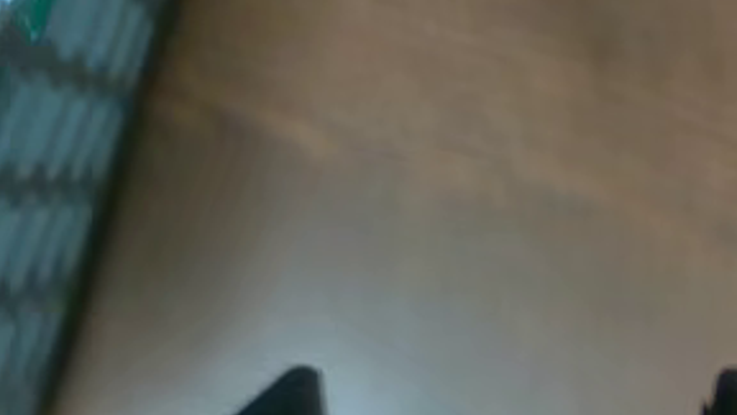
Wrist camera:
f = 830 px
Q1. From the camera's point of view, which is nearer: the spot at pixel (290,98) or the spot at pixel (3,324)?
A1. The spot at pixel (3,324).

Q2. From the camera's point of view, which is nearer: the spot at pixel (300,129) or the spot at pixel (47,19)?
A2. The spot at pixel (47,19).

Q3. Are the camera and the spot at pixel (326,236) separated by more than 20cm?
A3. Yes.

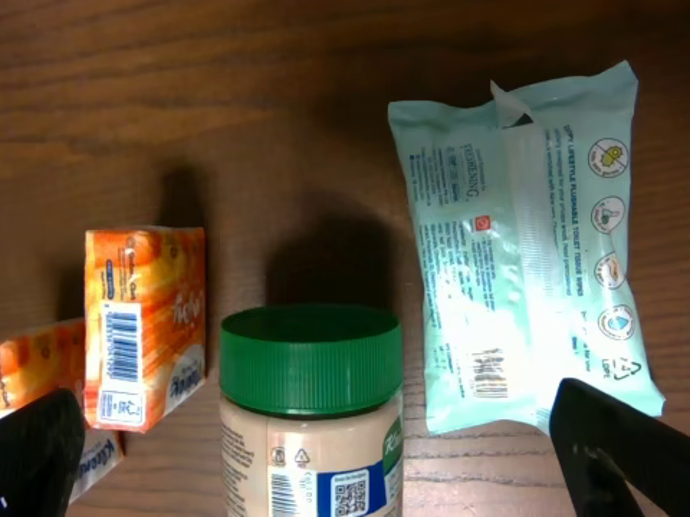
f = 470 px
Q4. From the camera's point of view, which is nearer: the spot at pixel (266,315) or the spot at pixel (66,206)?
A4. The spot at pixel (266,315).

Q5. From the camera's point of view, which is nearer: the spot at pixel (9,197) or the spot at pixel (328,398)?
A5. The spot at pixel (328,398).

Q6. Are the camera and the spot at pixel (554,167) separated by more than 10cm?
A6. Yes.

